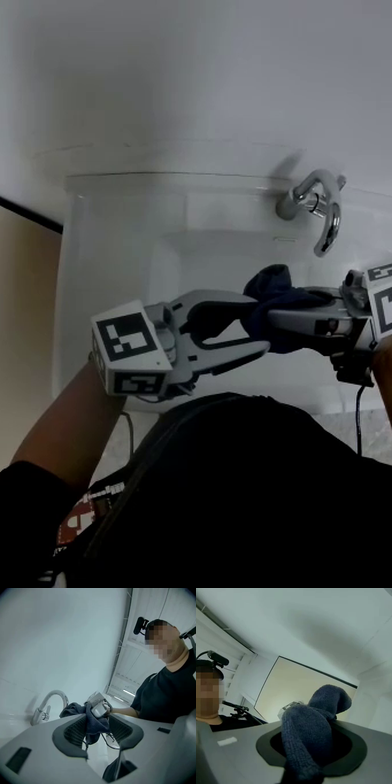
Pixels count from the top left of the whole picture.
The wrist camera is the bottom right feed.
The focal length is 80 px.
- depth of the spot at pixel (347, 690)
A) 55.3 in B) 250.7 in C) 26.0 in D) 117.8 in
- C) 26.0 in
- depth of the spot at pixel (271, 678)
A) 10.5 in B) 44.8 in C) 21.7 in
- B) 44.8 in
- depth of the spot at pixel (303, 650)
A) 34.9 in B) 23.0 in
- B) 23.0 in
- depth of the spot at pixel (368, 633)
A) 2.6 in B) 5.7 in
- B) 5.7 in
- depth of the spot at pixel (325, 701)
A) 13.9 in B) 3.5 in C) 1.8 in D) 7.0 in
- B) 3.5 in
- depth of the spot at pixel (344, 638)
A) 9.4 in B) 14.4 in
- A) 9.4 in
